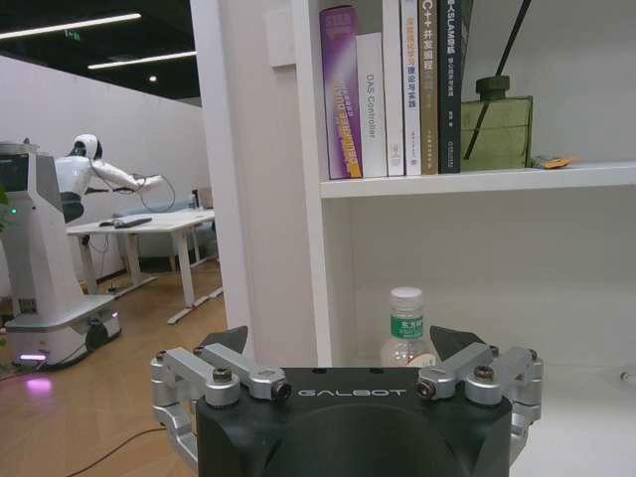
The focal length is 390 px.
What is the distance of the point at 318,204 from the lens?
455 millimetres

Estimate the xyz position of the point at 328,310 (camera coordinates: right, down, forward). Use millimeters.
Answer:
(10, 82, 482)

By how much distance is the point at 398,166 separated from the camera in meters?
0.478

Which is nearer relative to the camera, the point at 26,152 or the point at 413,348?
the point at 413,348

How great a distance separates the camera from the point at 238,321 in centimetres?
78.4

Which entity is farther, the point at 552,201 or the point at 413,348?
the point at 552,201

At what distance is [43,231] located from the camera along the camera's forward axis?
2.178m

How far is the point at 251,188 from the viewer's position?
729 mm

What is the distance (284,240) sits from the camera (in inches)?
28.96

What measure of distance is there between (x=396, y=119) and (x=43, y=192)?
2.398 m

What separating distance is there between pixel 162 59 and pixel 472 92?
6.382m

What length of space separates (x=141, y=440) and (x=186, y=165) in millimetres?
4330

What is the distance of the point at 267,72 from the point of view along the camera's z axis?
677 millimetres

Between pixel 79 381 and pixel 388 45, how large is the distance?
245.2 cm

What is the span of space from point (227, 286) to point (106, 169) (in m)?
2.228

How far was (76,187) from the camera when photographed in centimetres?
250.4

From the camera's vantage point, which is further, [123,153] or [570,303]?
[123,153]

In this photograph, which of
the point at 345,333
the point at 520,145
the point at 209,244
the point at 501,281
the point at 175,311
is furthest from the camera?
the point at 209,244

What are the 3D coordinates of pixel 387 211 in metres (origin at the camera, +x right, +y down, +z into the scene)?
(0.116, -0.057, 0.677)

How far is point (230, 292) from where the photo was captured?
0.773m

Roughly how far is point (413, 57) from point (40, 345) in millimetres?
2618

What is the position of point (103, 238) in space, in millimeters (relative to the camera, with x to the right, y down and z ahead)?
(-2219, -61, 3984)

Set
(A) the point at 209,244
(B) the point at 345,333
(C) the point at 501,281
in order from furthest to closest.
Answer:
(A) the point at 209,244 → (C) the point at 501,281 → (B) the point at 345,333
